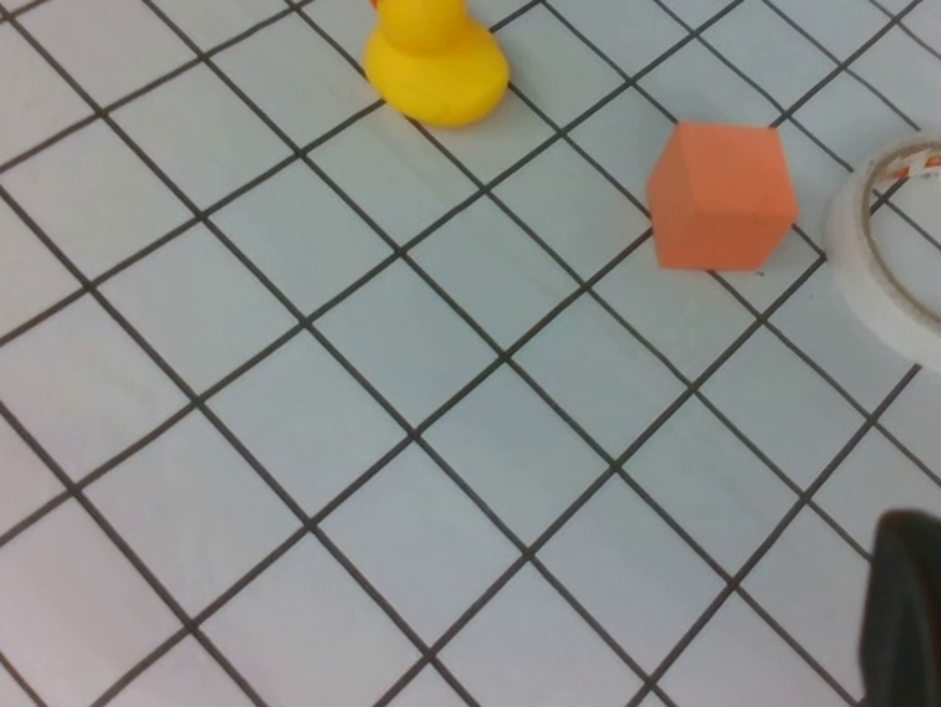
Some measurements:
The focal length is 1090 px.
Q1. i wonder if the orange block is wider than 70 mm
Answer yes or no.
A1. no

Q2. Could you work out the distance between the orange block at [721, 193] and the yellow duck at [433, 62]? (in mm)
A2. 106 mm

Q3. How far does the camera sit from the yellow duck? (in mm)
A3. 368 mm

